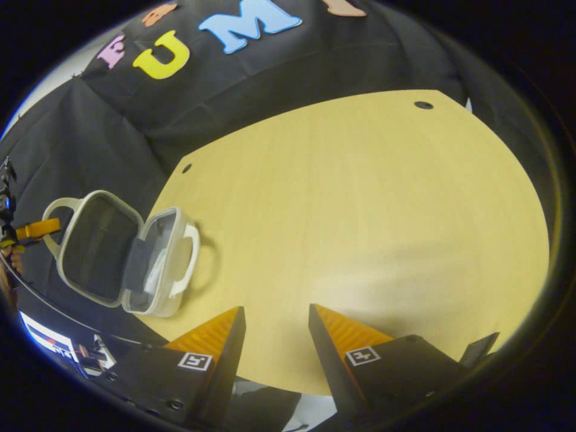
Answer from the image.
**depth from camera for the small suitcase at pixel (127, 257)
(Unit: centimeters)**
36.9 cm.

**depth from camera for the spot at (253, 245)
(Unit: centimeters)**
32.4 cm.

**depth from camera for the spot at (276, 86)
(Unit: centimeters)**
60.6 cm.

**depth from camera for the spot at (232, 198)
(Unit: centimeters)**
43.1 cm.

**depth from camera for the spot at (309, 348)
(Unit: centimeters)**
18.6 cm.

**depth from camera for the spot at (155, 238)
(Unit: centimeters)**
44.9 cm.

